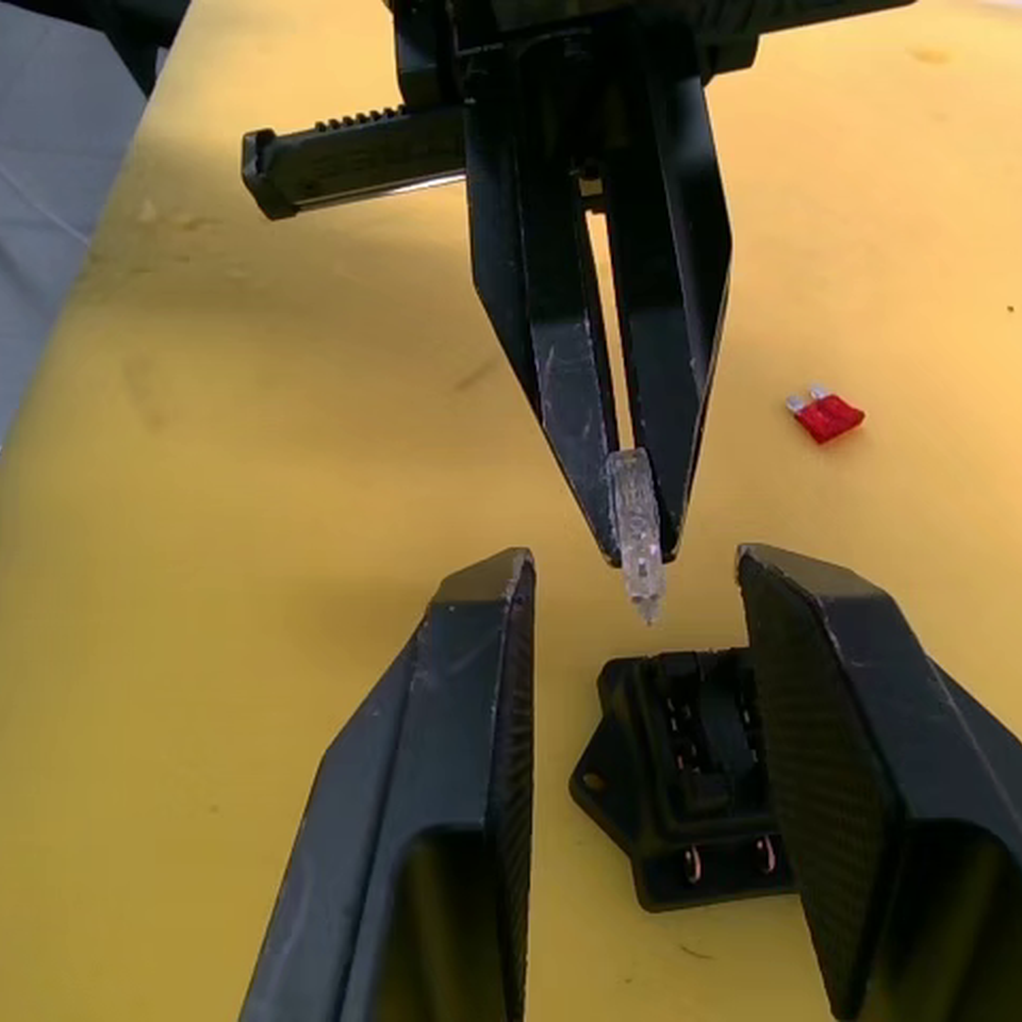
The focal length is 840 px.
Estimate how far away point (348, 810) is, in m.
0.06
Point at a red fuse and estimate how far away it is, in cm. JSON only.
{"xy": [825, 416], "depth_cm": 24.7}
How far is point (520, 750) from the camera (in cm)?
7.3
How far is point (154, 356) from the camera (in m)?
0.23
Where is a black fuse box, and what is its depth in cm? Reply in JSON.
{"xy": [693, 793], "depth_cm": 15.4}
